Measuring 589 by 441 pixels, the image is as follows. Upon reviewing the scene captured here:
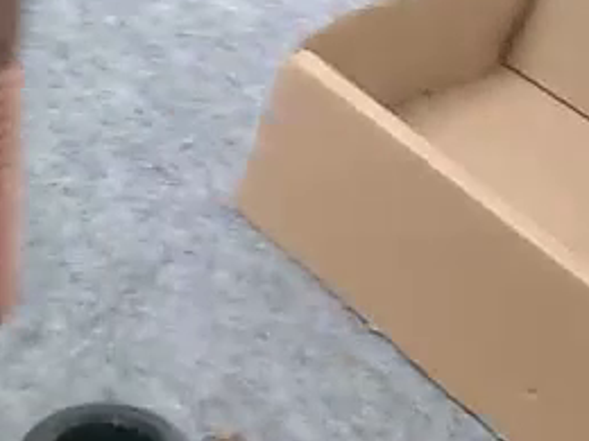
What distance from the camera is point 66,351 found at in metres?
0.297

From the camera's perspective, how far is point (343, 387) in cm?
32.2

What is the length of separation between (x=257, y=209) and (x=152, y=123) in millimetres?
59

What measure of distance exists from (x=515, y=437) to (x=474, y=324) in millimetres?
39

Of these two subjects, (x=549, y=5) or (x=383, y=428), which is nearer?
(x=383, y=428)

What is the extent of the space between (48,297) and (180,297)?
4.3 cm

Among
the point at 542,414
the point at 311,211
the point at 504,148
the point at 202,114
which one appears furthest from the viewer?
the point at 504,148

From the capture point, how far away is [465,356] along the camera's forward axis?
322 millimetres

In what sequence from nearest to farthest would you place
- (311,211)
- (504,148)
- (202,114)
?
(311,211) < (202,114) < (504,148)

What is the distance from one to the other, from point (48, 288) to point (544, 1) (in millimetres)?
259

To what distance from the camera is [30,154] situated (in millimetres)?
353

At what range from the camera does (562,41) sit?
462mm

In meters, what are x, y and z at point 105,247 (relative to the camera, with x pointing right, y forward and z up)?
(-0.062, 0.332, -0.009)

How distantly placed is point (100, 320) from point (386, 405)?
3.67 inches

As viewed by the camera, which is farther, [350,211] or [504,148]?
[504,148]

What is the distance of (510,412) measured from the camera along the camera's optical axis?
31.9cm

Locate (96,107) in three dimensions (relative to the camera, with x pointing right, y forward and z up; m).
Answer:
(-0.074, 0.381, 0.043)

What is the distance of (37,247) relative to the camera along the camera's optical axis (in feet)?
1.061

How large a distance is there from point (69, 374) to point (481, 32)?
239 mm

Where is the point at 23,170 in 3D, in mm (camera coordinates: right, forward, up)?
(-93, 346, 18)

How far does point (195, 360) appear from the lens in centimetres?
31.1

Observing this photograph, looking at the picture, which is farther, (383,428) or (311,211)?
(311,211)

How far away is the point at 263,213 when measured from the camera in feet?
1.169
